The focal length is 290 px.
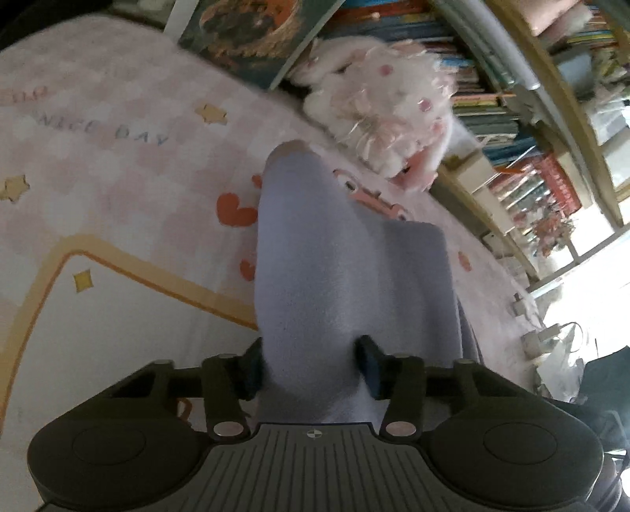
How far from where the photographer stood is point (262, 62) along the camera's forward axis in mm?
289

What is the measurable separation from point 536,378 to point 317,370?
542mm

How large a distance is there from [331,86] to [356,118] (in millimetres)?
52

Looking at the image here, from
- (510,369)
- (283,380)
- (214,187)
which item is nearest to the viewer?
(283,380)

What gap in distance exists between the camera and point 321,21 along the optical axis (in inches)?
10.00

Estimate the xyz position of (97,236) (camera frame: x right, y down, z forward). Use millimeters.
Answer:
(-134, -22, 144)

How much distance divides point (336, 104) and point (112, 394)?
1.172ft

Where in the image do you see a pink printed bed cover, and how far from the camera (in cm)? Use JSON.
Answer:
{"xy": [118, 166], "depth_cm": 17.1}

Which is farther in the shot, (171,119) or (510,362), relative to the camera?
(510,362)

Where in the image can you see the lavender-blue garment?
(347, 276)

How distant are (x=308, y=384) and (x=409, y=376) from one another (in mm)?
45

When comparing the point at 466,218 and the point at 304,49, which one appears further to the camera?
the point at 466,218

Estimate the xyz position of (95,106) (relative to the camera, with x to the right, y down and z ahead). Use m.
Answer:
(-0.197, -0.147, 0.176)

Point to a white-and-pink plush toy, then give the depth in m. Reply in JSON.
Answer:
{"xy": [386, 114], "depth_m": 0.309}

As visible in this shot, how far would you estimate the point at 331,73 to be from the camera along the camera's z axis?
1.003 ft

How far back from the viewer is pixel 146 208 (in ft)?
0.565

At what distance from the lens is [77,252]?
0.132 metres

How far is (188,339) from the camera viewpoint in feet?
0.500

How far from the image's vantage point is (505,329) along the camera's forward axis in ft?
1.351

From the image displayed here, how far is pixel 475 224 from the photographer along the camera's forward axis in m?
0.520
